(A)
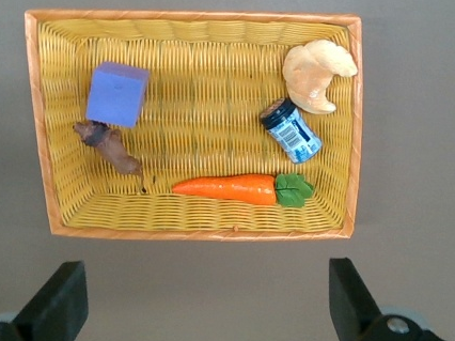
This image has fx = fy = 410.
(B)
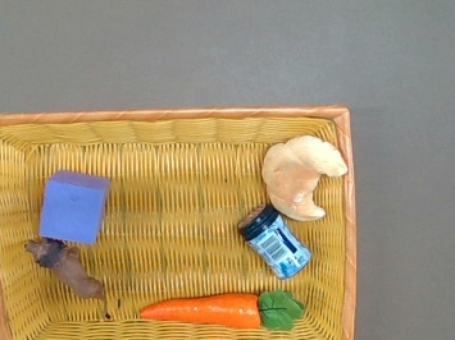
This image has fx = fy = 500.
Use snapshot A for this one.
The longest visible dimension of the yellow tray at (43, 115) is 39.9 cm.
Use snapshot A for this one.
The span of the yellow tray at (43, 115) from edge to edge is 28.4 cm.
